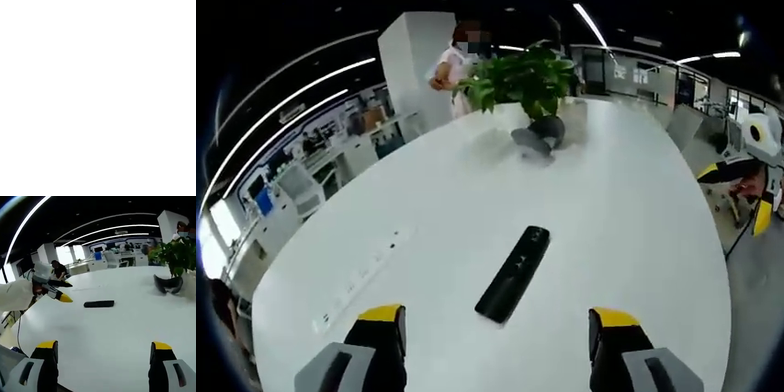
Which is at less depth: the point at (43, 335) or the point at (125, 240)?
the point at (43, 335)

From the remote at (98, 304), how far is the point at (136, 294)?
19.5 centimeters

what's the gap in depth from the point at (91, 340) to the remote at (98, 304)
15.8 centimeters

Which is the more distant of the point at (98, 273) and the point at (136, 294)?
the point at (98, 273)

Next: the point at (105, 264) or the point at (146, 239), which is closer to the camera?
the point at (105, 264)

